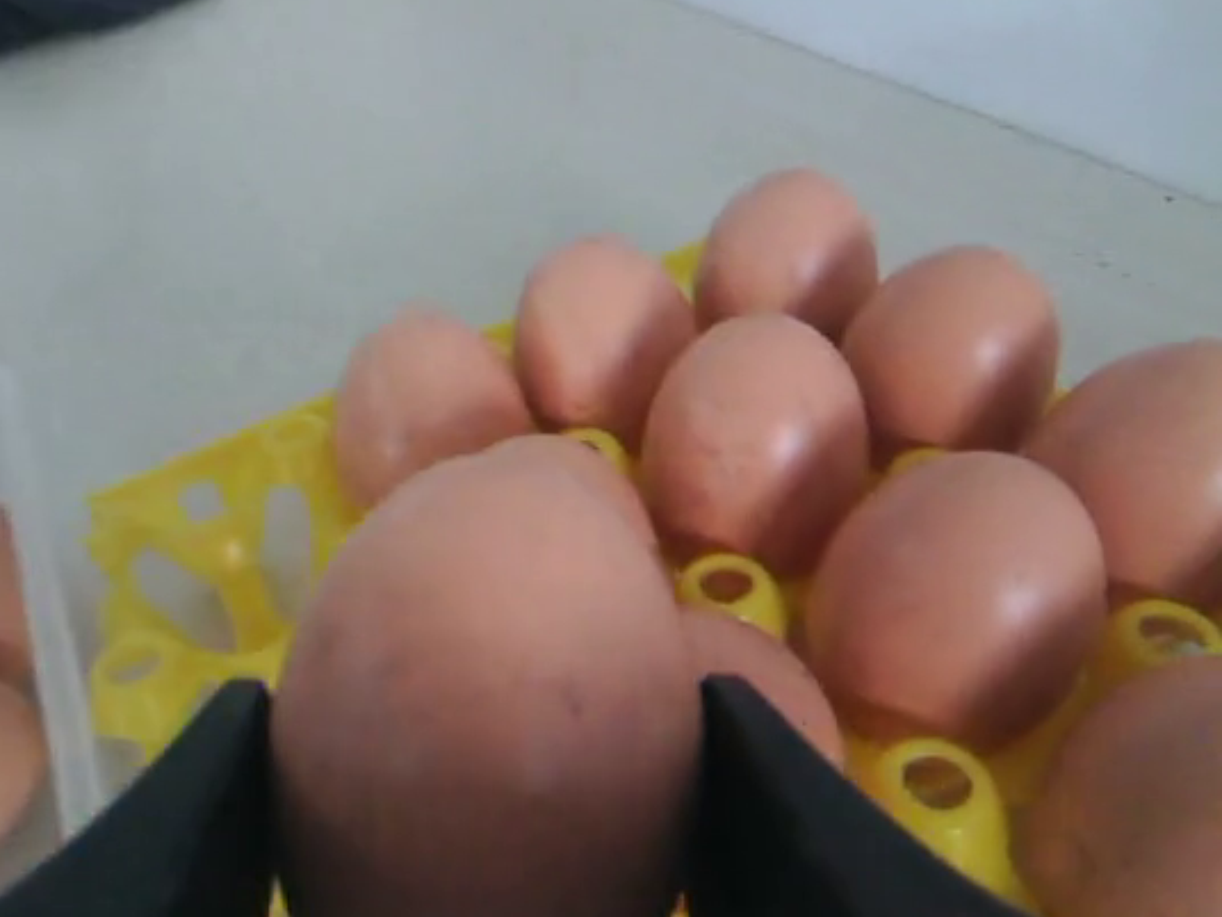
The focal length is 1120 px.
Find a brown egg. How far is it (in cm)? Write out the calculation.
Location: (956, 603)
Edge pixels: (940, 736), (974, 452)
Size in pixels = √((974 - 940)² + (736 - 452)²) = 286 px
Real size ≈ 4.3 cm
Distance = focal length × real size / size in pixels = 1120 × 4.3 / 286 = 16.8 cm
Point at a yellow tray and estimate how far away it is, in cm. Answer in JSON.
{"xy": [206, 512], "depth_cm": 26.1}
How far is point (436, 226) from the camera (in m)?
0.436
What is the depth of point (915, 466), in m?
0.178
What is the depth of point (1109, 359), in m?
0.315
